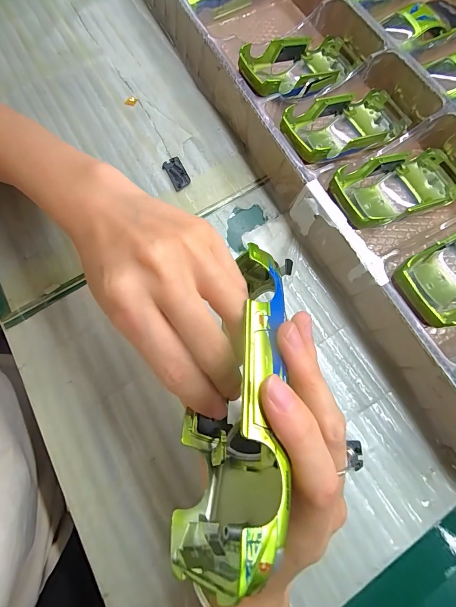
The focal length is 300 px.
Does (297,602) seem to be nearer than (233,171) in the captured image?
Yes

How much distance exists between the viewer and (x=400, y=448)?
24.5 cm

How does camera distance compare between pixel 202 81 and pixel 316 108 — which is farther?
pixel 202 81

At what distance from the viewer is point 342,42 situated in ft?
0.92

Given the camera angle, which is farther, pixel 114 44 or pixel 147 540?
pixel 114 44

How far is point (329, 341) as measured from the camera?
0.26 m

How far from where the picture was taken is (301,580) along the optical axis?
9.31 inches

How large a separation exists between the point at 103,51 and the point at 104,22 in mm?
47

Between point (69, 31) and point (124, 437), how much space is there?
1.413 feet

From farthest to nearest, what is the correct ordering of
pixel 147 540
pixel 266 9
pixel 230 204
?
pixel 266 9, pixel 230 204, pixel 147 540

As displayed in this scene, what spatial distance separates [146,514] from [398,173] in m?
0.34

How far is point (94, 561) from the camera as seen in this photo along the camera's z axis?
0.23 meters

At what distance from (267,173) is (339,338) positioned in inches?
6.26

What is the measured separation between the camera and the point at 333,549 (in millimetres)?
236

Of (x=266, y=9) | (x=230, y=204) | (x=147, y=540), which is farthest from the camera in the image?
(x=266, y=9)

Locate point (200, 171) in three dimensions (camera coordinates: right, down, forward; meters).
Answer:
(-0.028, -0.133, 0.275)

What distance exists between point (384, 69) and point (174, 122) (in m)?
0.21

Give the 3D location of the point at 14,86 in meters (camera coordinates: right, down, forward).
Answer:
(-0.230, -0.234, 0.273)

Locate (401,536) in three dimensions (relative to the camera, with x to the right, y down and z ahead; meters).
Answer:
(0.114, 0.148, 0.240)

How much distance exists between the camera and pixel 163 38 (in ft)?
0.95

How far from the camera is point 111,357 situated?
245 mm

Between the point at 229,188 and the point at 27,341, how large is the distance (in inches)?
8.66

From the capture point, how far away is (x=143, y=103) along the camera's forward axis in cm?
28.1
